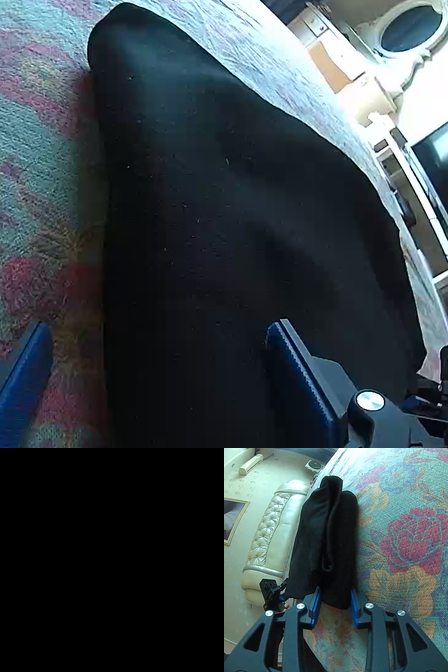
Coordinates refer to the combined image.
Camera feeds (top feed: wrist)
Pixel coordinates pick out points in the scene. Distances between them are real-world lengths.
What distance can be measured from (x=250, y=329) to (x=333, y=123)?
2.572ft

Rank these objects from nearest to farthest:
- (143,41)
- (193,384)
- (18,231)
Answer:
(193,384)
(18,231)
(143,41)

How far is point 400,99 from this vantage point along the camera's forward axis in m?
2.42

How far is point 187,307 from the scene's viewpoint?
0.10 meters

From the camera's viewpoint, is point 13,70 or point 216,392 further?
point 13,70

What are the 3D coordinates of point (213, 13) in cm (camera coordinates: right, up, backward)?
(-0.5, 35.5, -56.7)

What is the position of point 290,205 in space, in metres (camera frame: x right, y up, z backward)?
(0.031, 0.009, -0.174)

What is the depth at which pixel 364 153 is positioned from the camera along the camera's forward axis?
3.232 feet

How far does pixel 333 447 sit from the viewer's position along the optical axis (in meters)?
0.07

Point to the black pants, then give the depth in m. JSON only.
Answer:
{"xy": [218, 248], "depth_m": 0.119}

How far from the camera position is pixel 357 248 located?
224mm

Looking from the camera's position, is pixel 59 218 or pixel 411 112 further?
pixel 411 112

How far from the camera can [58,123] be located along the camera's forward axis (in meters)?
0.15

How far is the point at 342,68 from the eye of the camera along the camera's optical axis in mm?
2323

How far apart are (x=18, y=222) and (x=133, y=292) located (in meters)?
0.05

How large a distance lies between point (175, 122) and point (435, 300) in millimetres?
915

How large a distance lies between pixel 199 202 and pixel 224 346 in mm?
49

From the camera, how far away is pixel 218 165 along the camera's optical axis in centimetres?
14.8
